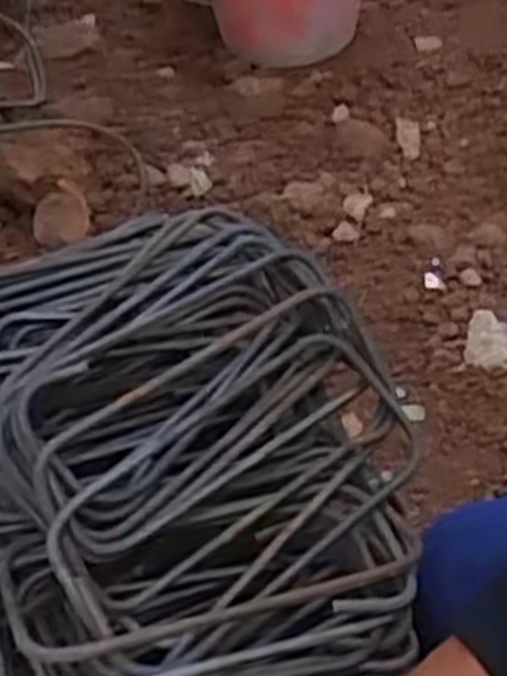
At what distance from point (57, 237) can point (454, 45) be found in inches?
22.56

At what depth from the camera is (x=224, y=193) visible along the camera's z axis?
1125 millimetres

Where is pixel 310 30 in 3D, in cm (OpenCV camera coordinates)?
(7.0, -37.7, 120.1)

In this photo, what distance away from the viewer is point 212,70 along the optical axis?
4.164ft

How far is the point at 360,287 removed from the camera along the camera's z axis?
103.7 centimetres

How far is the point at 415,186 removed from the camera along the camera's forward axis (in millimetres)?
1118

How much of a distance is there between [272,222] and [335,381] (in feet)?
1.40

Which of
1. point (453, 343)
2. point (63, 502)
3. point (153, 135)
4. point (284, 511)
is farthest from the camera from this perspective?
point (153, 135)

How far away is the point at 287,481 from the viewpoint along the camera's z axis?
0.67m

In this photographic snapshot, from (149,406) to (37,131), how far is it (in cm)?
49.6

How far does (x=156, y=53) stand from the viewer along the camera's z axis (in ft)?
4.30

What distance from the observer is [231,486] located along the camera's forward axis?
668 millimetres

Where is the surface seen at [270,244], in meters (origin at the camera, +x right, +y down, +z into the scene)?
(0.013, -0.067, 0.706)

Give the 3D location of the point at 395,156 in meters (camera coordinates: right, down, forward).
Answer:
(0.165, -0.212, 1.149)

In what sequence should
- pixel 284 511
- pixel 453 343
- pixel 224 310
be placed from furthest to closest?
pixel 453 343 → pixel 224 310 → pixel 284 511

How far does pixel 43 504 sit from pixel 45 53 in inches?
36.22

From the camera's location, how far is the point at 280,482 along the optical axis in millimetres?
674

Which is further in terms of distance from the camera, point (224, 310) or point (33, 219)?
point (33, 219)

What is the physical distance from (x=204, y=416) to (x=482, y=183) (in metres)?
0.56

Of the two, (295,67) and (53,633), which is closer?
(53,633)

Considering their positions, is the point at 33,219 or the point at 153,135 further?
the point at 153,135

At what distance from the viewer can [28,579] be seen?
0.62 metres

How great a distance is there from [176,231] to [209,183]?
381mm
